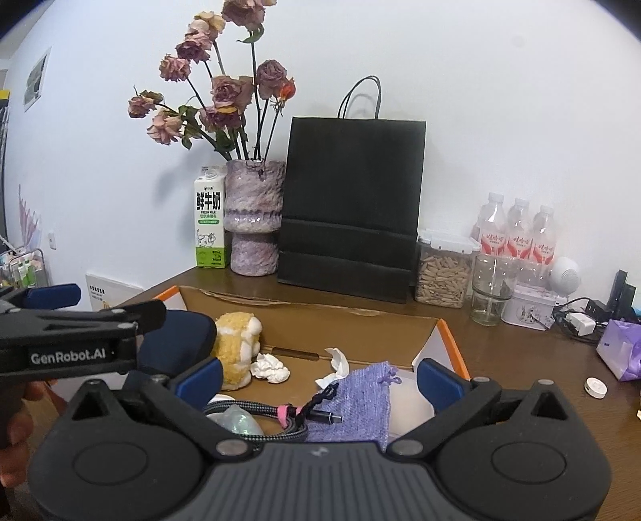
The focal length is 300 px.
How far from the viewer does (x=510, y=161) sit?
48.3 centimetres

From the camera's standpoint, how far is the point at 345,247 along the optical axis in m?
0.54

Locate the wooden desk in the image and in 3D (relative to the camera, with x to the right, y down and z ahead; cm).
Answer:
[521, 353], at (30.6, 9.8, 37.5)

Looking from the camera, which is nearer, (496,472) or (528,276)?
(496,472)

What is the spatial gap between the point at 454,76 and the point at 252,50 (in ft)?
1.31

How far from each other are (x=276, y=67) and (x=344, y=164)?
0.707ft

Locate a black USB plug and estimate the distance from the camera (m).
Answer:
(325, 417), 0.216 m

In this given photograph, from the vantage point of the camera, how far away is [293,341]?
1.164 feet

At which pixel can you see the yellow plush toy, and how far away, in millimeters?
(236,345), 275 millimeters

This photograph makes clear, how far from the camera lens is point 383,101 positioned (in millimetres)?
521

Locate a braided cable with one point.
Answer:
[257, 413]

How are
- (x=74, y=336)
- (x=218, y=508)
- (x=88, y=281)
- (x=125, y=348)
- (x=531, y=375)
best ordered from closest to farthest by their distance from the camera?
(x=218, y=508) < (x=74, y=336) < (x=125, y=348) < (x=531, y=375) < (x=88, y=281)

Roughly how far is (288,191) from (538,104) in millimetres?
577

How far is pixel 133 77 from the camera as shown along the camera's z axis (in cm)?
64.2

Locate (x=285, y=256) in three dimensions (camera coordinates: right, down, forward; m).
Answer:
(-0.070, -0.064, 0.574)

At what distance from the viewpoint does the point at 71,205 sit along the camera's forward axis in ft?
2.99

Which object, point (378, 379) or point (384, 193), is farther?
point (384, 193)

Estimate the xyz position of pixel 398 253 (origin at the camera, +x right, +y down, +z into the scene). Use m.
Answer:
(0.135, -0.064, 0.509)

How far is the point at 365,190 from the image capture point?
19.50 inches

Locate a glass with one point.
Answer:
[491,288]

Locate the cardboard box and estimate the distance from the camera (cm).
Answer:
[353,321], 33.2 cm

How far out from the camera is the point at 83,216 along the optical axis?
900 millimetres

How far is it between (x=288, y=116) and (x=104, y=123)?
0.76m
